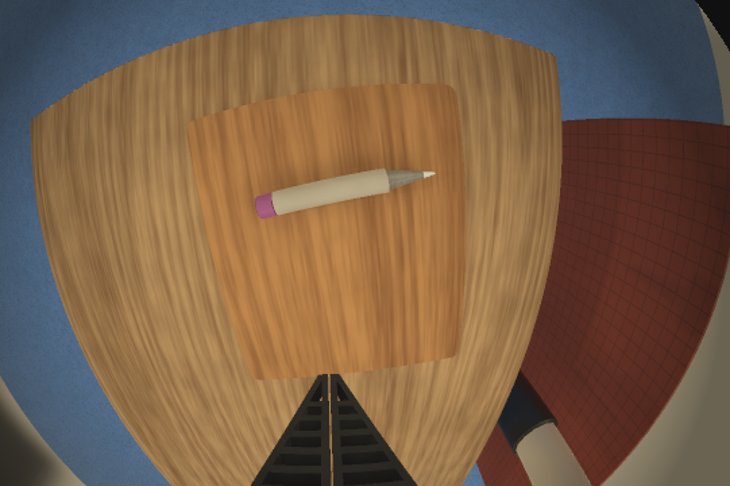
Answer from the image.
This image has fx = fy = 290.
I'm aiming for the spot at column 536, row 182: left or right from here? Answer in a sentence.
Relative to the end effector, the spot at column 536, row 182 falls on the right.
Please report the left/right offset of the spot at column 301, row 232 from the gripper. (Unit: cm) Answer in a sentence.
Measured sideways from the fingers, the position of the spot at column 301, row 232 is 2.0 cm left.
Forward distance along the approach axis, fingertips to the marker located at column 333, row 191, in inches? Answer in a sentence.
Measured along the approach axis, the fingertips are short of the marker located at column 333, row 191 by 3.8 in.
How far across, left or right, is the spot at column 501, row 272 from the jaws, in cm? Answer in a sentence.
The left-right offset of the spot at column 501, row 272 with respect to the end effector is 16.9 cm right.
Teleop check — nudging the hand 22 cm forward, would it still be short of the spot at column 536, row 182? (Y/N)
N.
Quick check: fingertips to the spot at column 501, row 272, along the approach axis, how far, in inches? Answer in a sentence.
The forward distance from the fingertips along the gripper's pointing direction to the spot at column 501, row 272 is 4.5 in.
